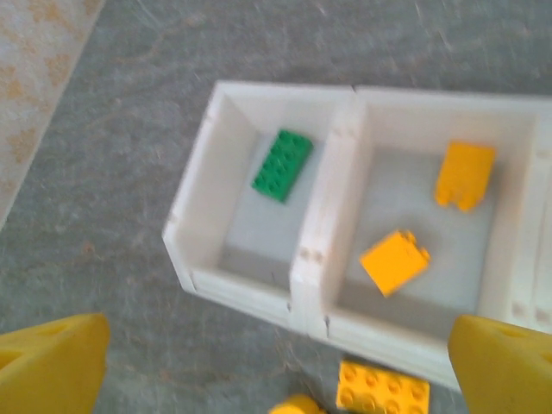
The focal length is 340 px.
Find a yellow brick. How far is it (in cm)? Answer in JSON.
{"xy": [393, 260], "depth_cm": 24.3}
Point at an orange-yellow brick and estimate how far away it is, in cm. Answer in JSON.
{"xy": [467, 167], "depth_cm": 24.3}
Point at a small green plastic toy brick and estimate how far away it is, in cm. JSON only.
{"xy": [290, 150], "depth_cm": 31.2}
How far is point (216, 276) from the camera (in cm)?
28.1
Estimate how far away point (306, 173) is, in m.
0.320
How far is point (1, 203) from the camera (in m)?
0.523
